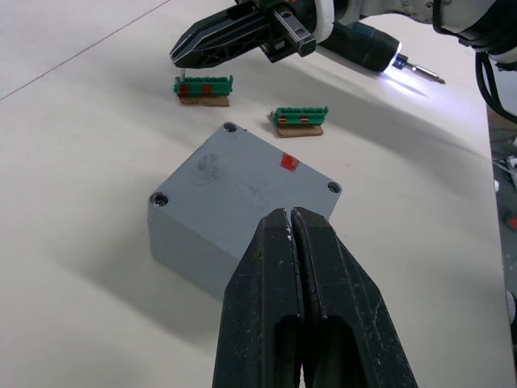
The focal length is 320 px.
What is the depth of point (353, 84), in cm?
32.8
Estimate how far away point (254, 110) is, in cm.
25.4
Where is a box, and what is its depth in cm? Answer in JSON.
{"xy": [191, 238], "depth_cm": 13.2}
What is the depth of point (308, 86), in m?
0.295
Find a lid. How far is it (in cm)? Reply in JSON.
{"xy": [251, 174], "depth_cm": 15.4}
